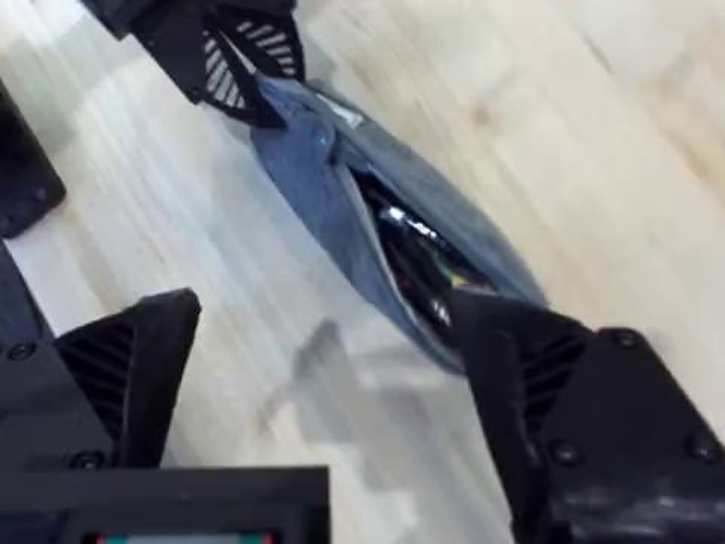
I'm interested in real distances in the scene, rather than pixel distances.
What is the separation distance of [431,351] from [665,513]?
210 mm

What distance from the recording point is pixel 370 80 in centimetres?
40.3

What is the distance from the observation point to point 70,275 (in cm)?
43.0

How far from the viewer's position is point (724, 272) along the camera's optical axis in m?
0.369

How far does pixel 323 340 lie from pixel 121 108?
0.816 ft

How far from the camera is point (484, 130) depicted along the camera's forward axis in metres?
0.392

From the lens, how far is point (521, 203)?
15.21 inches

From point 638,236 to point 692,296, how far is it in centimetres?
5.0

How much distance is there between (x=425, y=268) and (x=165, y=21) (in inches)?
8.03

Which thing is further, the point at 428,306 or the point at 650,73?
the point at 650,73

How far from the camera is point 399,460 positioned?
39.1 centimetres

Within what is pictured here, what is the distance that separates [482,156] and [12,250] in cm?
38.1

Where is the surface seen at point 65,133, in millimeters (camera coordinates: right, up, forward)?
(-245, 114, 437)

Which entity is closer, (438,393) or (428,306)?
(428,306)

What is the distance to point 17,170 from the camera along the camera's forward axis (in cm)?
43.1

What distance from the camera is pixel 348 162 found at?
1.016 feet

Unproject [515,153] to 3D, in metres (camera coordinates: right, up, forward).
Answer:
(0.105, 0.082, 0.388)

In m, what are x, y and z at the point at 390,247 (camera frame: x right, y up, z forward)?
(0.016, 0.015, 0.325)

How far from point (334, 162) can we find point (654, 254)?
221 mm

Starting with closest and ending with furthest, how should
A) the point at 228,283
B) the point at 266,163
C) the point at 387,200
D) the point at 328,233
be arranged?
the point at 387,200
the point at 328,233
the point at 266,163
the point at 228,283

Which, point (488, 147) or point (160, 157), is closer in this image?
point (488, 147)

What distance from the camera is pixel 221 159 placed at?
1.369ft

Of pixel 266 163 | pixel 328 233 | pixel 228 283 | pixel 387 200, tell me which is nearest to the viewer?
pixel 387 200
